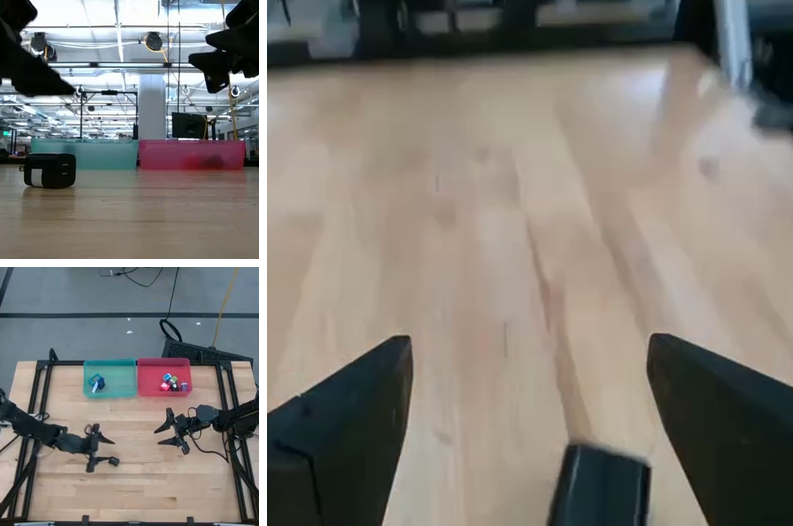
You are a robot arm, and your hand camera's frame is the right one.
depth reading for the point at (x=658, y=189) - 35.7 cm
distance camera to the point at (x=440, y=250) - 30.1 cm
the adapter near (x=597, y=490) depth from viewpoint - 18.8 cm
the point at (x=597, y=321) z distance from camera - 26.1 cm
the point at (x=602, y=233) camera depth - 31.8 cm
